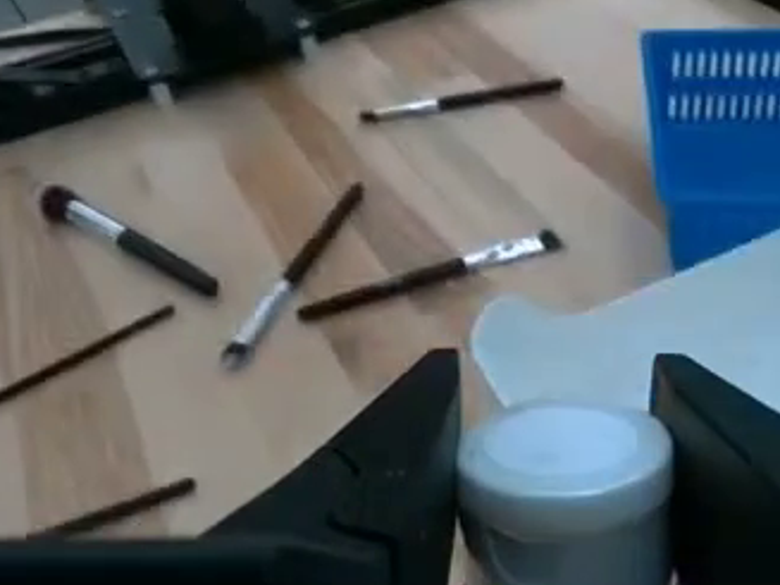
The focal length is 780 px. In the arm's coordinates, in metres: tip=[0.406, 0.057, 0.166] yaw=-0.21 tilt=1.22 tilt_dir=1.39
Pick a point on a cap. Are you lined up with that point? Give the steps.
Cap: pixel (554, 464)
Where the gripper would land if it went straight down: below the picture
Error right in the picture: about -0.002 m
Error up in the picture: about -0.021 m (as if seen from straight overhead; perspective puts the point's pixel above the landing spot)
Picture right, in the arm's axes = (cos(yaw), sin(yaw)) = (cos(-0.21), sin(-0.21)) = (0.978, -0.208)
Picture up, in the arm's axes = (-sin(yaw), cos(yaw)) = (0.208, 0.978)
Move = error right * picture right + error up * picture up = -0.002 * (0.978, -0.208) + (-0.021) * (0.208, 0.978) = (-0.006, -0.020) m
Target = tip + move = (0.406, 0.057) + (-0.006, -0.020) = (0.400, 0.037) m
Distance to move = sqrt((-0.006)^2 + (-0.020)^2) = 0.021 m
Lined up (within 0.02 m)? 0.021 >= 0.02, so no
